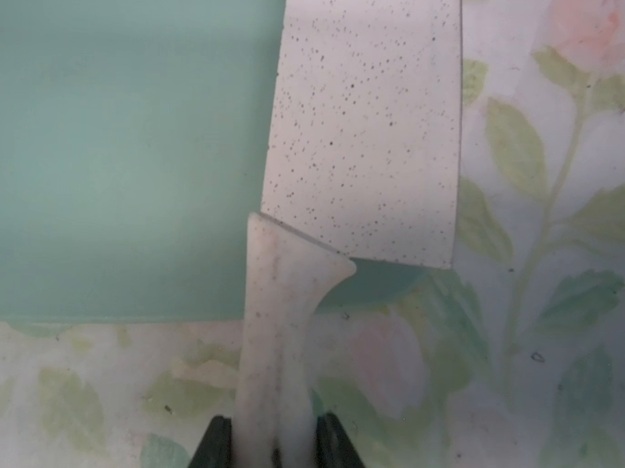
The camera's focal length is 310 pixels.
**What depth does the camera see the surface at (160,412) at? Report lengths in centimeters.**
About 11.5 cm.

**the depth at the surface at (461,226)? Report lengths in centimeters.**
About 15.6 cm.

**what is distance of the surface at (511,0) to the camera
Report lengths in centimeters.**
About 18.5 cm.

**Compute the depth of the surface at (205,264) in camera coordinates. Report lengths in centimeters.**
About 12.6 cm.

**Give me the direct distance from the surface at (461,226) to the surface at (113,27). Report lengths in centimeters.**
About 18.3 cm.

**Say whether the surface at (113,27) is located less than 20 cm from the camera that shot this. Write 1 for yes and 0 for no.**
1

